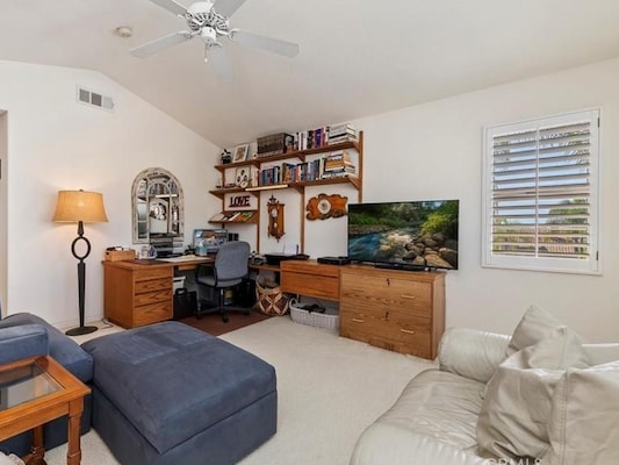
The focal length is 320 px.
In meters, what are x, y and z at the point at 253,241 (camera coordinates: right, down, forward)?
(-0.85, 0.13, 4.78)

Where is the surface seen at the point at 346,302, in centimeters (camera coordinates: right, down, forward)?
(37, 72, 332)

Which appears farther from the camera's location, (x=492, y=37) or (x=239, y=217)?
(x=239, y=217)

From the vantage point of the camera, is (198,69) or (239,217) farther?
(239,217)

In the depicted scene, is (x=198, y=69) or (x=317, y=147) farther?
(x=317, y=147)

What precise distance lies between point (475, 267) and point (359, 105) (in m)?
2.00

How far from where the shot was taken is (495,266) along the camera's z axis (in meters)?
2.99

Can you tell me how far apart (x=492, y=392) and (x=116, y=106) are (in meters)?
4.48

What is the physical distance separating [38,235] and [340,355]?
11.0ft

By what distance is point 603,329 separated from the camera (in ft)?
8.56

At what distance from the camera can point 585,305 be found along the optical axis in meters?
2.65

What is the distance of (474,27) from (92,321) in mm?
4668

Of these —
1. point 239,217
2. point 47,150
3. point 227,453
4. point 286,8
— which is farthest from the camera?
point 239,217

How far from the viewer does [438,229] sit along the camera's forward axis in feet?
9.90

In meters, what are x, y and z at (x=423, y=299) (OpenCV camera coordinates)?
(0.99, 0.58, 2.90)

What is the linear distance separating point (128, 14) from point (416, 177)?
299 cm

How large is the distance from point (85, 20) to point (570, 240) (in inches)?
171

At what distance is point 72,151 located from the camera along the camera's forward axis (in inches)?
135

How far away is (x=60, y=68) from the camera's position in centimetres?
328

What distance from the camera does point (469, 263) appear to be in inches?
123

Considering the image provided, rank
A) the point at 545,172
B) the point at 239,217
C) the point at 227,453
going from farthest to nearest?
the point at 239,217, the point at 545,172, the point at 227,453

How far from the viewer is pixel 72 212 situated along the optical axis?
10.2 feet

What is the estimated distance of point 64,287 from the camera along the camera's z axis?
343 centimetres
